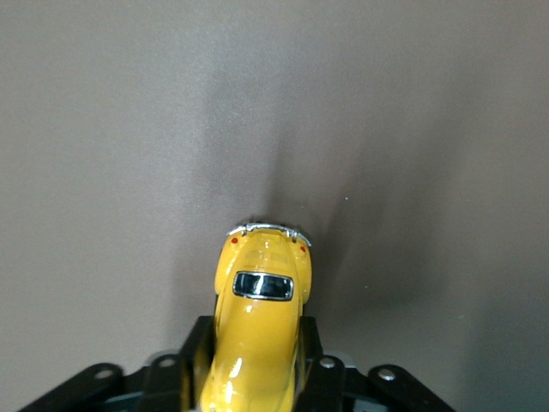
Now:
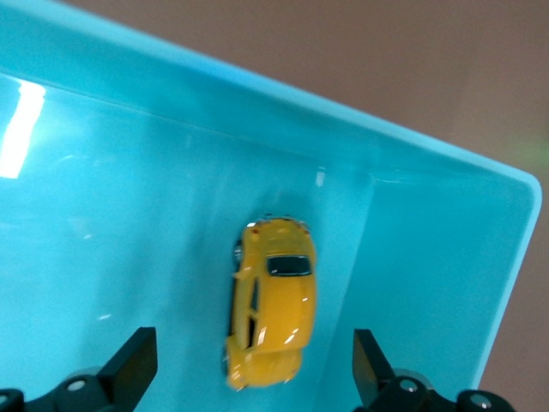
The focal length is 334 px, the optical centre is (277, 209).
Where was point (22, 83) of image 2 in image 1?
out of view
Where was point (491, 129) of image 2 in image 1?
out of view
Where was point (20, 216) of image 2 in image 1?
out of view
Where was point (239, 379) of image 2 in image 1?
out of view
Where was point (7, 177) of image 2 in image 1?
out of view
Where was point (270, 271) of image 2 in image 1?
moved
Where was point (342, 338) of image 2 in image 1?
out of view
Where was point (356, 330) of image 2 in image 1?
on the gripper
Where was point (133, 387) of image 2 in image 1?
on the gripper
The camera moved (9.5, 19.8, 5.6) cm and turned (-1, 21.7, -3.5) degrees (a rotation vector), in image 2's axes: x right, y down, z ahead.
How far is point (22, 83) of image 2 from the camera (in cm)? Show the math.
In image 1: out of view, so can't triangulate
Estimated depth ≈ 14.6 cm
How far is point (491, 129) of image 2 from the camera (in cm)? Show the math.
In image 1: out of view, so can't triangulate
Estimated depth ≈ 27.1 cm
